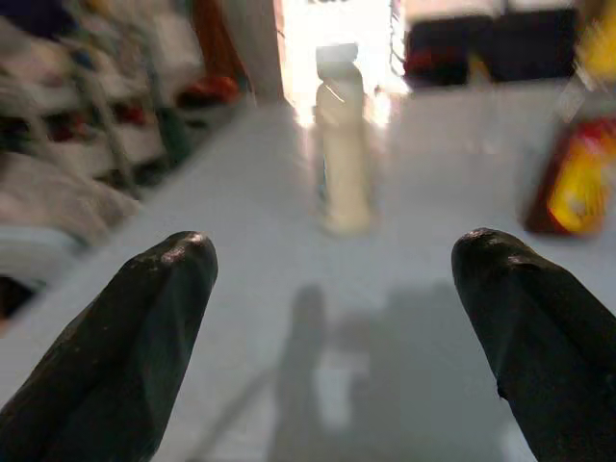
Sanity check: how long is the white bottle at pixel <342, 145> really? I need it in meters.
Approx. 0.134 meters.
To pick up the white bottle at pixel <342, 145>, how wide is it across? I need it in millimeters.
Approx. 33 millimeters.
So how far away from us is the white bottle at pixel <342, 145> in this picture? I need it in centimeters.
Approx. 28.3 centimeters.
